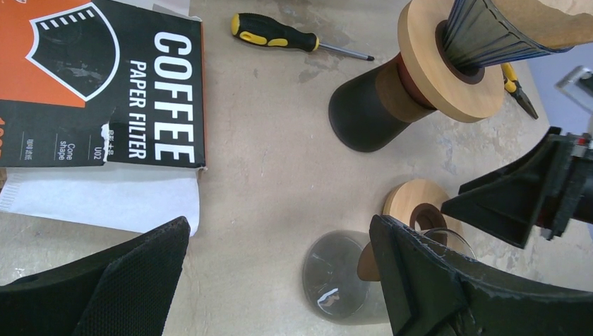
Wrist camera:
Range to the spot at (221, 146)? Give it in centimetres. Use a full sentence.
The spot at (221, 146) sits 29.0 cm from the camera.
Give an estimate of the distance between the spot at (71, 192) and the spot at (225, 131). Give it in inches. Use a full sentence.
The spot at (225, 131) lies at a distance from the spot at (71, 192) of about 5.4 in.
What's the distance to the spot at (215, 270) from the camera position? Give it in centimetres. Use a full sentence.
The spot at (215, 270) appears at a camera distance of 25.8 cm.
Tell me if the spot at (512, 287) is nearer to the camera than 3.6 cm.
no
